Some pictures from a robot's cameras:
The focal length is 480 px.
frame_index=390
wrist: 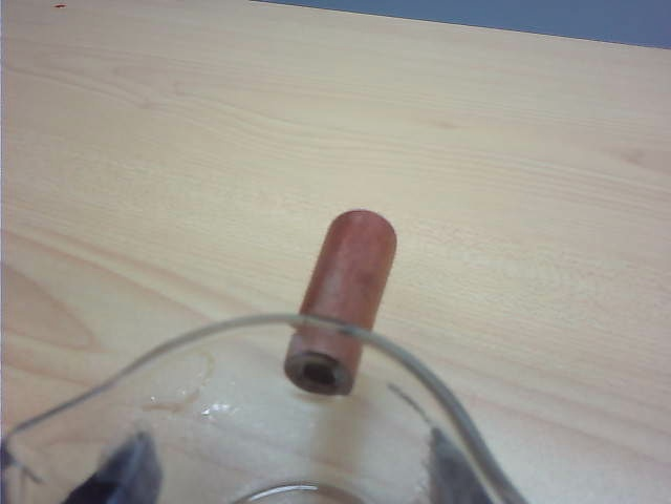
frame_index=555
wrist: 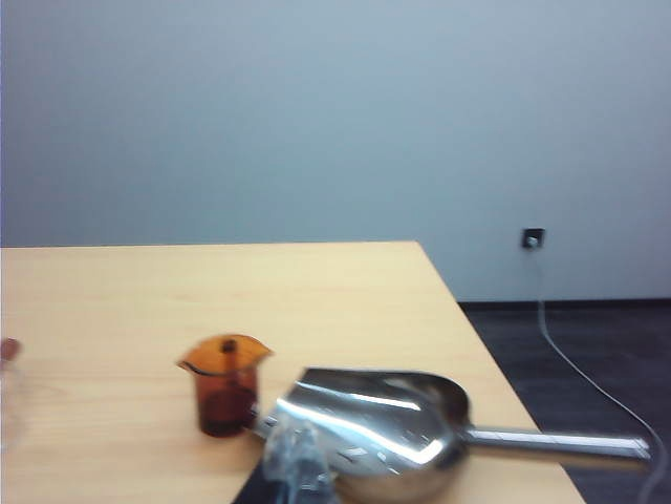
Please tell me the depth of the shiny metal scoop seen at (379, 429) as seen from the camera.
35.5cm
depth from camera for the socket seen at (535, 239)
205.9cm
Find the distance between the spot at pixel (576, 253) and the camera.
211.5cm
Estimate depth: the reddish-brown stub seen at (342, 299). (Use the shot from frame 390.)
9.8cm
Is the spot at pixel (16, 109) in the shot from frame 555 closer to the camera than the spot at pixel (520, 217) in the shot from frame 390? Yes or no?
no
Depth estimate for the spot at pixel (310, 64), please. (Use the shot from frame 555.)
168.2cm
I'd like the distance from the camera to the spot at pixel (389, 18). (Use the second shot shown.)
165.9cm
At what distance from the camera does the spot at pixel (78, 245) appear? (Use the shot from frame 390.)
17.7cm
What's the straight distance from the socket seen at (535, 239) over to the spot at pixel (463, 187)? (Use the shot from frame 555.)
41.4cm
